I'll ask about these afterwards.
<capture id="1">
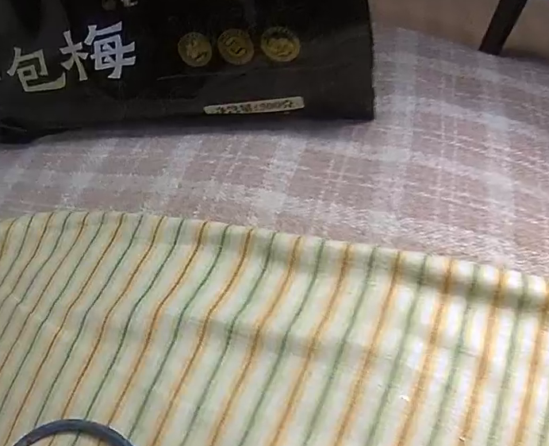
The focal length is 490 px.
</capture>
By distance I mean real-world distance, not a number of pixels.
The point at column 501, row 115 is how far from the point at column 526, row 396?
roughly 14.4 cm

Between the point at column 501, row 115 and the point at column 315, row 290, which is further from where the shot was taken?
the point at column 501, row 115

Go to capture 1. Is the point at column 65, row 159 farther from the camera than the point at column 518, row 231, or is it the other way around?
the point at column 65, row 159

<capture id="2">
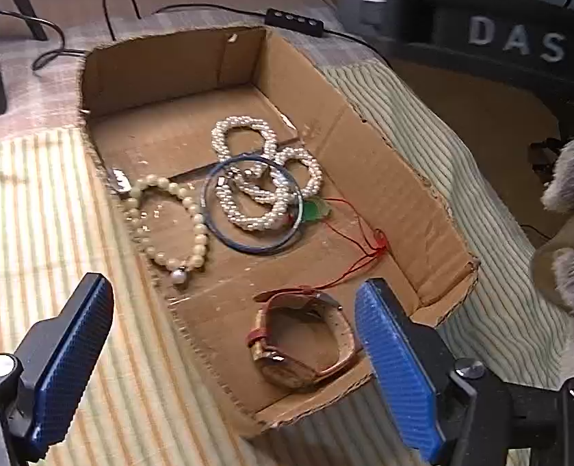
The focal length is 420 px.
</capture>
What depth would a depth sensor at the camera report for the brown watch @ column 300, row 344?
roughly 24.6 cm

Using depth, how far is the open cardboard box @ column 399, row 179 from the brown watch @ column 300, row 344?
roughly 12.7 cm

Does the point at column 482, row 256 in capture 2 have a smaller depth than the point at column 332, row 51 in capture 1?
no

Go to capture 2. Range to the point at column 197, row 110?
roughly 32.6 cm

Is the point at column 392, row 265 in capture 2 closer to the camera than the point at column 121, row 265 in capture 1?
no

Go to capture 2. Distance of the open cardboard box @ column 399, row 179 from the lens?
roughly 28.1 cm

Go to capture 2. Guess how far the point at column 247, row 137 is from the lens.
roughly 32.1 cm

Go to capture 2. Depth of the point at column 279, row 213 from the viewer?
roughly 28.2 cm

